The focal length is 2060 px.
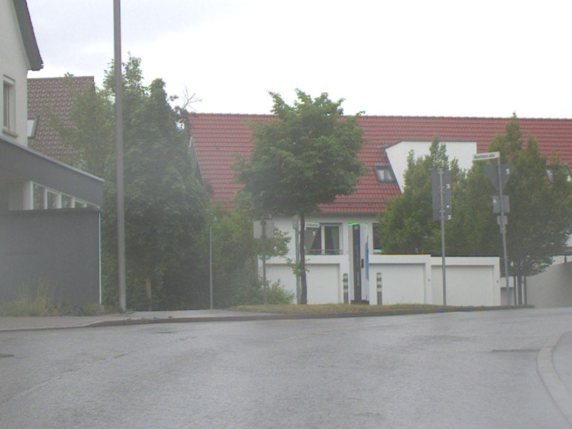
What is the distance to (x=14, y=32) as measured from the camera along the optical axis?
157 feet

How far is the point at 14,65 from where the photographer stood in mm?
47848

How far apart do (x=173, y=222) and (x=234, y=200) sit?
12.0 m

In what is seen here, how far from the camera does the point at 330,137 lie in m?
43.4

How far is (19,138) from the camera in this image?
139ft

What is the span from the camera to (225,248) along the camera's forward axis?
6497 cm

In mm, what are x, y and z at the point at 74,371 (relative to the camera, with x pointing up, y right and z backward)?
(-1326, -1798, -17491)

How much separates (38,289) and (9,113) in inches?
451

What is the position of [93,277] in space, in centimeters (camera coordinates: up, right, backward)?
(-122, -377, -4027)

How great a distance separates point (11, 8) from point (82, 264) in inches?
380

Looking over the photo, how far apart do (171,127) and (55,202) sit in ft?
70.7

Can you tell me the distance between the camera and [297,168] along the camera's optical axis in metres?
44.3

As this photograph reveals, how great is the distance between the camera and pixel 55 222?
133 feet

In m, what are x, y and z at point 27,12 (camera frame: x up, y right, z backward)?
(4.77, -6.15, -48.98)

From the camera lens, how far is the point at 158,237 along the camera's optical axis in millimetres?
61515

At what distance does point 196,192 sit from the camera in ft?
201
